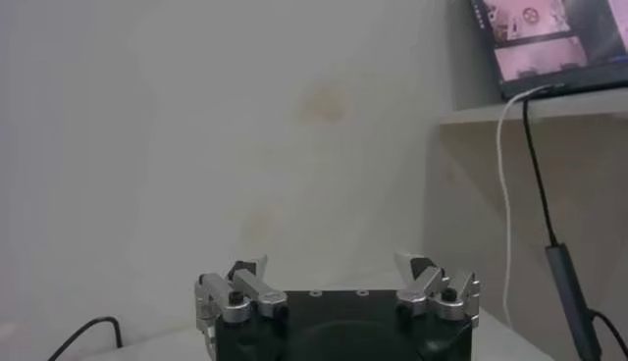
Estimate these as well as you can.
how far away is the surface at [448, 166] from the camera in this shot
24.5 inches.
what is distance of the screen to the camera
22.6 inches.
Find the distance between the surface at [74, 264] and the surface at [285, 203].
13.1 inches.
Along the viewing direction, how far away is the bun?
Not in the image.
